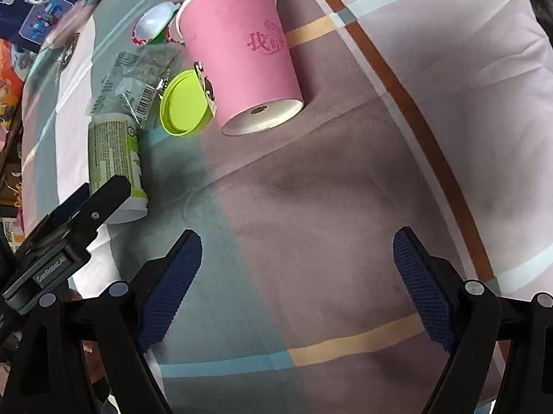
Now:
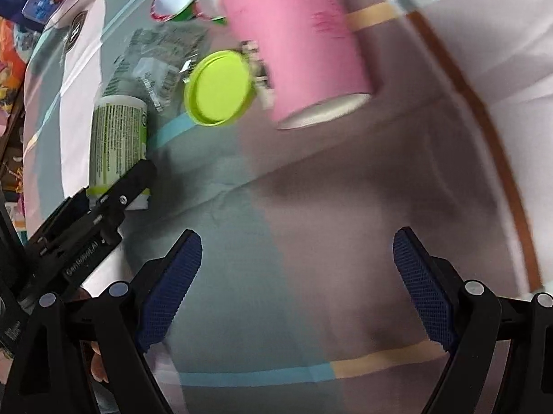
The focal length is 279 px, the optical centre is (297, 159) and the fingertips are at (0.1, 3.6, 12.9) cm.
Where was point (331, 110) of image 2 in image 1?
[274, 116]
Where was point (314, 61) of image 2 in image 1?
[246, 75]
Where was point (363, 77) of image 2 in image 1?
[293, 86]
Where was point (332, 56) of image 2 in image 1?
[262, 70]
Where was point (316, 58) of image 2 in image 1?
[247, 73]
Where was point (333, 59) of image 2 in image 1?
[263, 72]
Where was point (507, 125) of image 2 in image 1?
[441, 118]
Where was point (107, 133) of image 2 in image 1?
[96, 146]
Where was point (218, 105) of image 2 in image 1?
[186, 117]
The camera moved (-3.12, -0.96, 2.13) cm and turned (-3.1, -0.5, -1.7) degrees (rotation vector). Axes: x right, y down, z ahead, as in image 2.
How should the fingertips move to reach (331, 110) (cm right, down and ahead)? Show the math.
Same point in image 1: (274, 116)
Lens distortion: small
With the camera's turn undone = (274, 116) rotated by (3.1, 0.5, 1.7) degrees = (278, 100)
Parallax in x = 278 − 331 = -53 px
Pixels from centre = 278 − 297 = -19 px
Depth = (focal length × move right − pixels from centre × move ahead) / parallax = (279 × (-3.12) − (-19) × 2.13) / (-53) = (-870.48 − (-40.47)) / (-53) = -830.01 / (-53) = 15.7 cm
Right of the camera = (x − centre x) × depth / focal length = (331 − 297) × 15.7 / 279 = 1.9 cm
Down from the camera = (y − centre y) × depth / focal length = (110 − 159) × 15.7 / 279 = -2.8 cm
From the fingertips = (right, down, depth) − fingertips = (1.9, -2.8, 15.7) − (0.1, 3.6, 12.9) = (1.8, -6.4, 2.8) cm
Between the fingers? no
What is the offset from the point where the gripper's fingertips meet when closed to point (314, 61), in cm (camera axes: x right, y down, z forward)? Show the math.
Same point in image 1: (246, 75)
Lens distortion: small
With the camera's turn undone = (246, 75) rotated by (3.1, 0.5, 1.7) degrees = (250, 57)
Parallax in x = 250 − 314 = -64 px
Pixels from centre = 250 − 297 = -47 px
Depth = (focal length × move right − pixels from centre × move ahead) / parallax = (279 × (-3.12) − (-47) × 2.13) / (-64) = (-870.48 − (-100.11)) / (-64) = -770.37 / (-64) = 12.0 cm
Right of the camera ≈ 0.7 cm
Down from the camera ≈ -4.4 cm
From the fingertips = (right, down, depth) − fingertips = (0.7, -4.4, 12.0) − (0.1, 3.6, 12.9) = (0.6, -8.0, -0.9) cm
Between the fingers? no
